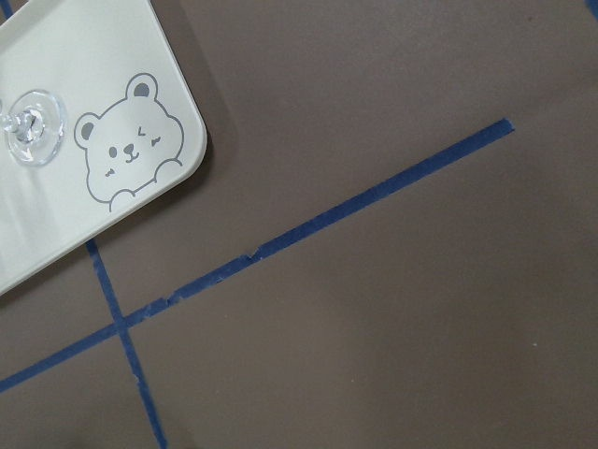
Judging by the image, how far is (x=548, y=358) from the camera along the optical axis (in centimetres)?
25.3

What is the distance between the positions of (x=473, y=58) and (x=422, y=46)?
3.3 cm

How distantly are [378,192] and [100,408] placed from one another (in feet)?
0.944

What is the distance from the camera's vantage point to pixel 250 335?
0.315 meters

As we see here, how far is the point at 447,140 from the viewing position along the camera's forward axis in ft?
0.906

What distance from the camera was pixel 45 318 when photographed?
0.381 m

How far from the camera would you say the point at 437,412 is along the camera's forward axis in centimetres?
27.2

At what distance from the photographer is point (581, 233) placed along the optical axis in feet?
0.819

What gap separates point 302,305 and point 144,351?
0.140m

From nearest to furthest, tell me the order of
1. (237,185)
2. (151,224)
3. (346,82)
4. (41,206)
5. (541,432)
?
(541,432) → (346,82) → (237,185) → (151,224) → (41,206)

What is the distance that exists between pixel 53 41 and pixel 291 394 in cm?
36.8

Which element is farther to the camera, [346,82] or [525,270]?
[346,82]

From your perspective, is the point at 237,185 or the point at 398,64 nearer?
the point at 398,64

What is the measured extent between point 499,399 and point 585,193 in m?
0.132

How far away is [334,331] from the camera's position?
0.970ft

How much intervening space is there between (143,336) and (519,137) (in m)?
0.307

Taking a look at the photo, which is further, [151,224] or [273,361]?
[151,224]

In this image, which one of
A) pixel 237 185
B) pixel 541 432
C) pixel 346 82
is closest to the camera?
pixel 541 432

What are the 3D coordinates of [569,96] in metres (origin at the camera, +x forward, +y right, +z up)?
(0.254, 0.159, 0.075)

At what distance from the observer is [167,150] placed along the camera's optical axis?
0.343 meters

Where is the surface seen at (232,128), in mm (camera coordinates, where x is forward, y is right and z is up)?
(327, -52, 72)

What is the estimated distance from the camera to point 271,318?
0.311 metres

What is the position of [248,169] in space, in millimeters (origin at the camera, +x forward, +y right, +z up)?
(322, -39, 40)
